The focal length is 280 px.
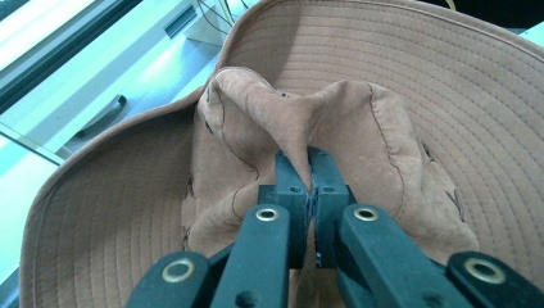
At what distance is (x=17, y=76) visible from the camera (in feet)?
2.76

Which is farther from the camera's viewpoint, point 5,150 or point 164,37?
point 164,37

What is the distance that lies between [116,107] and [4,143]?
786mm

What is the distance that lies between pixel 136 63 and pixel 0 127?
0.60 meters

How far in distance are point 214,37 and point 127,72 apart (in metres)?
0.67

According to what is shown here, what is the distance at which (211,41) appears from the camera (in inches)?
75.03

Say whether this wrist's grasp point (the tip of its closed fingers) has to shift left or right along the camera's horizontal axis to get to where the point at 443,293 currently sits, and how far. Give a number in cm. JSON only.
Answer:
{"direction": "right", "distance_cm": 2.1}

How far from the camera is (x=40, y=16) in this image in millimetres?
1099

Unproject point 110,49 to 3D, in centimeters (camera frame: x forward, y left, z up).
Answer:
(128.4, 74.9, 48.7)

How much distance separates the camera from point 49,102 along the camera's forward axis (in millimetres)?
1189

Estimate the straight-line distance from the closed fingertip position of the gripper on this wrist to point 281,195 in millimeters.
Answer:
33

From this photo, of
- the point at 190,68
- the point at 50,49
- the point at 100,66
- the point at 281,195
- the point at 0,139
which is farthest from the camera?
the point at 190,68

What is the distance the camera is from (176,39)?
1.48 m

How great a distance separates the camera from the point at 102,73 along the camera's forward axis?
4.275 ft

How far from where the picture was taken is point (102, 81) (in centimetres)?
131.7

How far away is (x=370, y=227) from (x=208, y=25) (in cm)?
189.6

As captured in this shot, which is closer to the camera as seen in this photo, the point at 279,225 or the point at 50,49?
the point at 279,225

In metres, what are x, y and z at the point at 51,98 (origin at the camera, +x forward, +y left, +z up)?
(1.194, 0.953, 0.243)

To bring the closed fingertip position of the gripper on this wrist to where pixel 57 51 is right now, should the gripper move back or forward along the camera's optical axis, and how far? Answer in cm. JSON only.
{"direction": "forward", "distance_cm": 77.1}

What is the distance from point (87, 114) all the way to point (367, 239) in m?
1.58

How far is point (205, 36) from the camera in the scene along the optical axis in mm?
1877

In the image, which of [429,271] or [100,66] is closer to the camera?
[429,271]

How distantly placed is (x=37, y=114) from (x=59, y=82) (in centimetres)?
16.2

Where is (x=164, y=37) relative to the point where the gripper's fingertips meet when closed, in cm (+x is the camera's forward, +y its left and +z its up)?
(132.2, 56.6, 61.0)

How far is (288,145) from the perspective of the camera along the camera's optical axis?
3.76 inches

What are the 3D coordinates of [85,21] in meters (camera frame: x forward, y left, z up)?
(1.143, 0.774, 0.551)

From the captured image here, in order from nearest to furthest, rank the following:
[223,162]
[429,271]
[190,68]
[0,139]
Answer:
[429,271] → [223,162] → [0,139] → [190,68]
